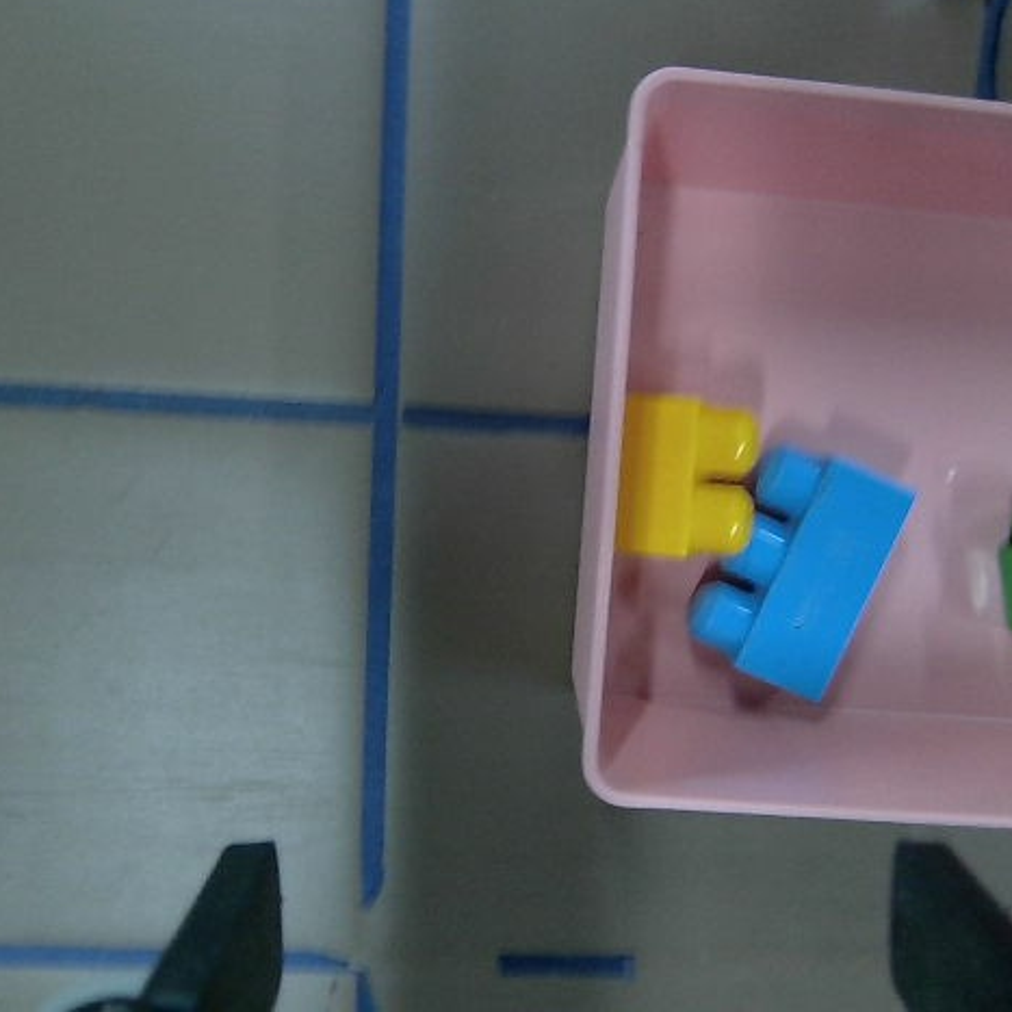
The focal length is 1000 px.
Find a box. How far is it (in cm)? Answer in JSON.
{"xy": [900, 785], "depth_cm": 35.6}
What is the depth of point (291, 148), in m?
0.416
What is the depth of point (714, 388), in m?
0.432
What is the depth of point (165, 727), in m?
0.428
